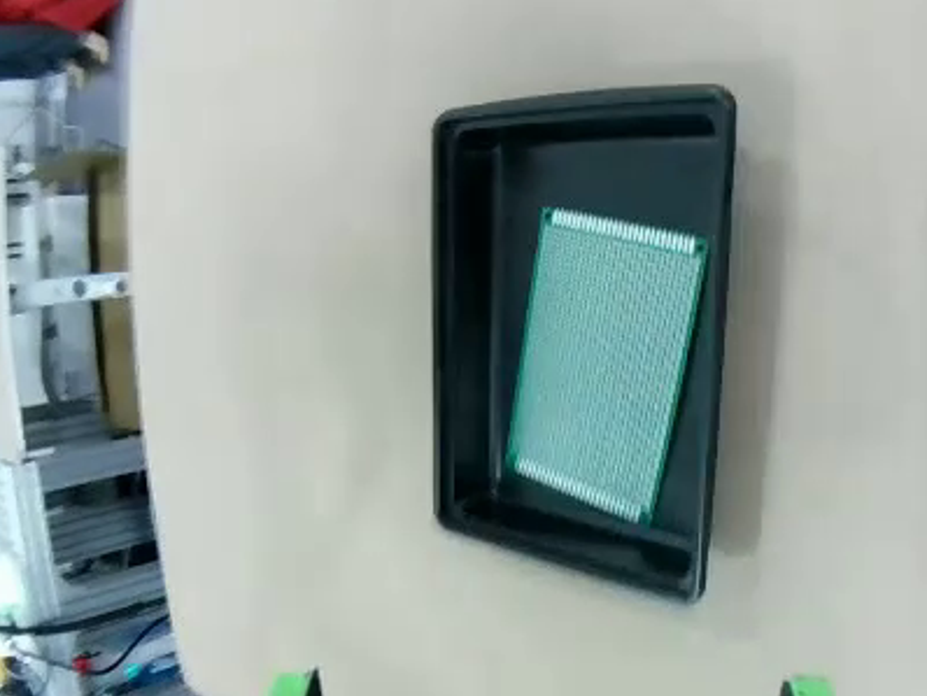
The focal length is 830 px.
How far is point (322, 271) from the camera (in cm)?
44.4
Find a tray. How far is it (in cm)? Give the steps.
Pixel: (644, 154)
Opposite edges: (566, 564), (586, 94)
Size in the image = √((586 - 566)² + (564 - 94)²) = 470 px
Actual size ≈ 18.6 cm
Distance from the camera = focal length × actual size / size in the image = 830 × 18.6 / 470 = 32.8 cm
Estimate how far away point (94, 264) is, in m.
1.584
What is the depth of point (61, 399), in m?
1.912
